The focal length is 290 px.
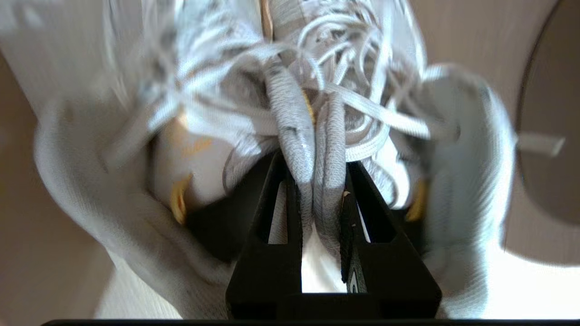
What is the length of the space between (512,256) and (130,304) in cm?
47.2

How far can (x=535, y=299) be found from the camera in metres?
0.39

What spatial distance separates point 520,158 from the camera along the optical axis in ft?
1.12

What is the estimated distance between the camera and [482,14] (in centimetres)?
27.6

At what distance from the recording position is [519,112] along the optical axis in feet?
1.06

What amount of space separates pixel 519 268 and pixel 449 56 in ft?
1.04

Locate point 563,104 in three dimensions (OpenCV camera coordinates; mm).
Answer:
(304, -67, 322)

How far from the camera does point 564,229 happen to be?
384mm

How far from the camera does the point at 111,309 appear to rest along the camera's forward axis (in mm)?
284

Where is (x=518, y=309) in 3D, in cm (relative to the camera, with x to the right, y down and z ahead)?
(31.4, 20.1, 39.9)

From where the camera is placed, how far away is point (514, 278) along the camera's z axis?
39.6cm

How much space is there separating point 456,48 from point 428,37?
0.03 meters

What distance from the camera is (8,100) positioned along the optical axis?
0.21 m

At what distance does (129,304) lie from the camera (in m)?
0.28

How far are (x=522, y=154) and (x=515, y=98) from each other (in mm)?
72

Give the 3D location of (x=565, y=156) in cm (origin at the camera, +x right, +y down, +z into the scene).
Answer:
(33.2, -0.9, 35.0)

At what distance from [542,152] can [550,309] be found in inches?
8.48
